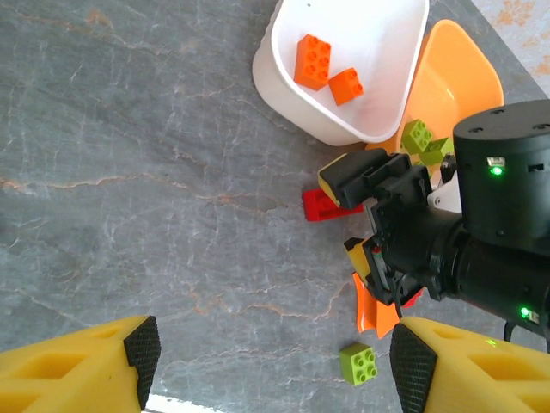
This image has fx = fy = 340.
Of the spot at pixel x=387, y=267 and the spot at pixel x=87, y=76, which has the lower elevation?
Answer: The spot at pixel x=87, y=76.
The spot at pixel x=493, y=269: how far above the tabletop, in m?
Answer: 0.188 m.
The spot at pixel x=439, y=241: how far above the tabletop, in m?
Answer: 0.155 m.
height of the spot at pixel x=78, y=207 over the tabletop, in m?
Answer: 0.000 m.
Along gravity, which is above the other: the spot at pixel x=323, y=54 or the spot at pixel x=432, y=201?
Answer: The spot at pixel x=432, y=201.
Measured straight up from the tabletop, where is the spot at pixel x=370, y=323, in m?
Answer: 0.016 m.
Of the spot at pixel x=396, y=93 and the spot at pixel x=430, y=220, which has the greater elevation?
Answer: The spot at pixel x=430, y=220.
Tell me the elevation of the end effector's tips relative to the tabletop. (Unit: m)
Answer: 0.210 m.
